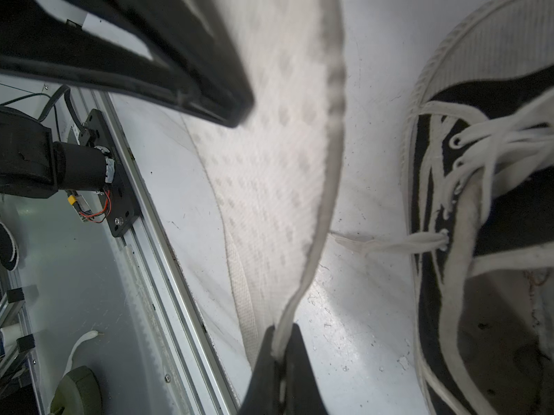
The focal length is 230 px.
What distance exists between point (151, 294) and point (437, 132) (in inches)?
14.08

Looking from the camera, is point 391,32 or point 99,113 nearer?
point 391,32

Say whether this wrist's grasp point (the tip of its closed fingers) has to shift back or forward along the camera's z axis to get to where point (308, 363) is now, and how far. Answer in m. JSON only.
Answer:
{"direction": "back", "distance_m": 0.022}

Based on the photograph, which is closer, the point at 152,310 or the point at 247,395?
the point at 247,395

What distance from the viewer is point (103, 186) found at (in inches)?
13.96

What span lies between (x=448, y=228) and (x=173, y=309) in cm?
30.9

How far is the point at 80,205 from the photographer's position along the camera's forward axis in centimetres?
37.5

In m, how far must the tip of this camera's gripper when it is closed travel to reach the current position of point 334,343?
0.13

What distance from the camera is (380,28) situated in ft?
0.61

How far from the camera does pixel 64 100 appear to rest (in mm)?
435

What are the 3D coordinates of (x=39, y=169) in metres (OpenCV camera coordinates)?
(-0.277, -0.041, 0.277)

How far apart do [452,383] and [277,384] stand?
0.09 metres

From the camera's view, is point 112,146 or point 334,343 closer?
point 334,343

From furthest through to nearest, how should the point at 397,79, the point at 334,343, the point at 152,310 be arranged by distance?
the point at 152,310, the point at 334,343, the point at 397,79

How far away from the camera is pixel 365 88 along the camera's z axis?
19.0 centimetres

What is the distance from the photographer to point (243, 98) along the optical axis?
0.07m

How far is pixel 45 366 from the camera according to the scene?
471 millimetres

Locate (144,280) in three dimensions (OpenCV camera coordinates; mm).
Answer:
(-184, 95, 328)

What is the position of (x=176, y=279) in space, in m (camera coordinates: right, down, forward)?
(-0.127, 0.085, 0.299)

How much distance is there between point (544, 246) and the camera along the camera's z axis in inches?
2.88

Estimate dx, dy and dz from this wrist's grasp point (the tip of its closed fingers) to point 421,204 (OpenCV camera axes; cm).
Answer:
(8.6, -5.2, 4.5)

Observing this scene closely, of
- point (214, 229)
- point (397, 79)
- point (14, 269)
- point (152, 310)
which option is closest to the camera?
point (397, 79)

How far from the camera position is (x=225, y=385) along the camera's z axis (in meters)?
0.26

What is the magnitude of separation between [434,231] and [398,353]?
0.12 metres

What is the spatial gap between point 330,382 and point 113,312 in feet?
1.10

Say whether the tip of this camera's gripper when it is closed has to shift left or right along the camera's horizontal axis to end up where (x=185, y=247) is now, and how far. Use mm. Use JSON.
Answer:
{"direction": "left", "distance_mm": 114}

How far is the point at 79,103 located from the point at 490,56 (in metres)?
0.56
